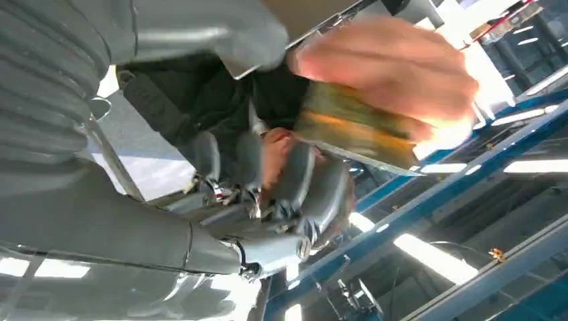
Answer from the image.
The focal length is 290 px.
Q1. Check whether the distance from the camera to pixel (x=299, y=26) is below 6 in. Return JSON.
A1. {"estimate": false}

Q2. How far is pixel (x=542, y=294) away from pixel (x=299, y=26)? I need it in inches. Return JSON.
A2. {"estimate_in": 100.6}

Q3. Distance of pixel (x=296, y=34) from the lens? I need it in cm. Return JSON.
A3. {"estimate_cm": 29.8}

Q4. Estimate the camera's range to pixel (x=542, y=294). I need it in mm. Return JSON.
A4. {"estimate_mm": 1911}

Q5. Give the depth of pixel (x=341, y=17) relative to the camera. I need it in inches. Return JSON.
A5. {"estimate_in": 12.0}

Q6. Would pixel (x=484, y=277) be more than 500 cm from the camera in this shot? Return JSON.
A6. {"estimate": false}

